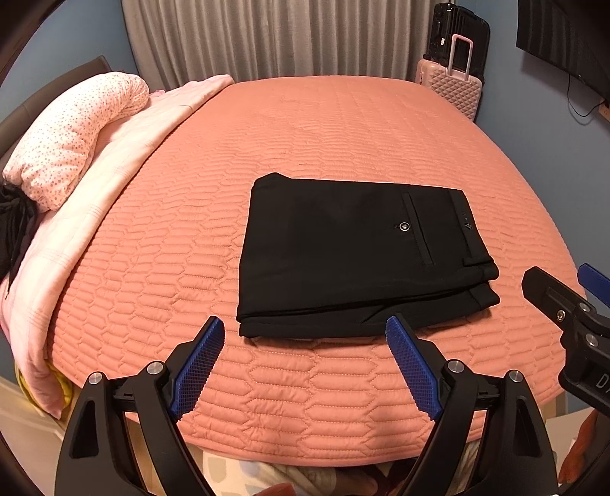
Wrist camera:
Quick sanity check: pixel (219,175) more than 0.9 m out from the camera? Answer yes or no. no
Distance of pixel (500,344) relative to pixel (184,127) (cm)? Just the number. 94.8
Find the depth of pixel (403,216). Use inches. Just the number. 12.2
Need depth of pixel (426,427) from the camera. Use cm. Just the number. 16.4
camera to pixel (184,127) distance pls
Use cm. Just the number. 61.1
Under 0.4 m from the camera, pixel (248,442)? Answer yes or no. yes
